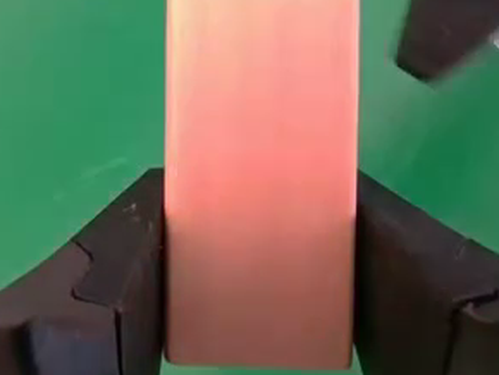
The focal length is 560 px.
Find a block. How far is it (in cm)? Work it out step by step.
Location: (262, 95)
Edge pixels: (165, 167), (354, 170)
Apparent size = sqrt((354 - 165)^2 + (170 - 167)^2) = 189 px
Actual size ≈ 2.7 cm
Distance from the camera = focal length * actual size / apparent size = 560 * 2.7 / 189 = 8.0 cm
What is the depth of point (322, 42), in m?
0.080
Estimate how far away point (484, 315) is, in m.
0.056
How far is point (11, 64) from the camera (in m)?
0.308
